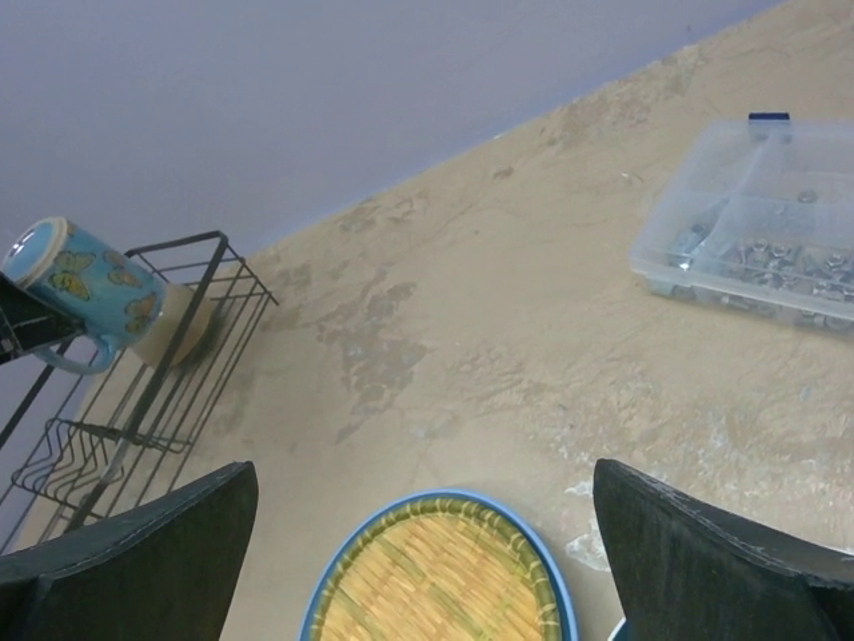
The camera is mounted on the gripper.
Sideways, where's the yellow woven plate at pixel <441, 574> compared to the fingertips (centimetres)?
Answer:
Right: 1.1cm.
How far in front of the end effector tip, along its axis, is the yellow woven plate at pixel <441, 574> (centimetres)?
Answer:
8.7cm.
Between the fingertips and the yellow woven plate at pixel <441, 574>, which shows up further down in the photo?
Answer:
The yellow woven plate at pixel <441, 574>.
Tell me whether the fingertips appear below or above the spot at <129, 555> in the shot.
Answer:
Above.
